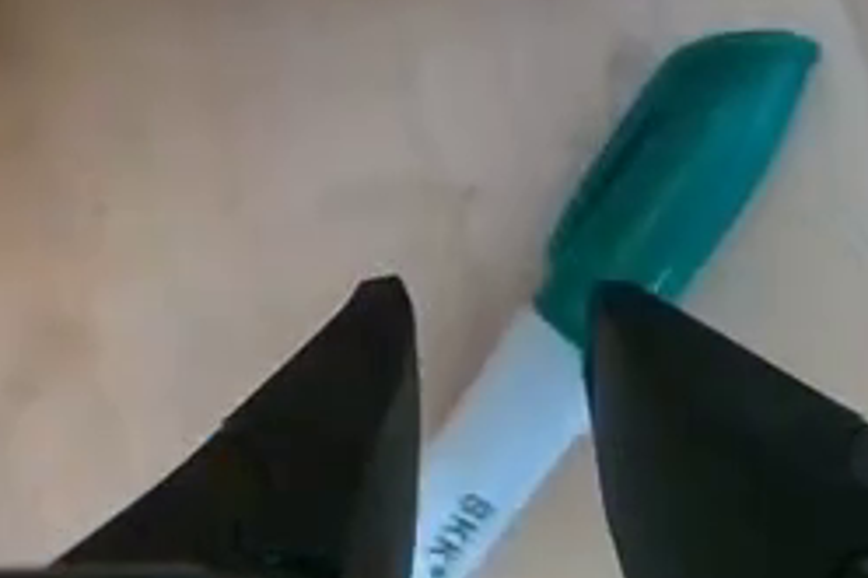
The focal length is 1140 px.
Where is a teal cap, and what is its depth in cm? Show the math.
Position in the image: (680, 166)
Endpoints: (567, 338), (771, 32)
Size in pixels = sqrt((771 - 567)**2 + (338 - 32)**2) = 368 px
Physical size ~ 3.9 cm
Depth = focal length * physical size / size in pixels = 1140 * 3.9 / 368 = 12.1 cm
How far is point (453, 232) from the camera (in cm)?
12.8
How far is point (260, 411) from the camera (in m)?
0.08
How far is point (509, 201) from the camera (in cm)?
12.7
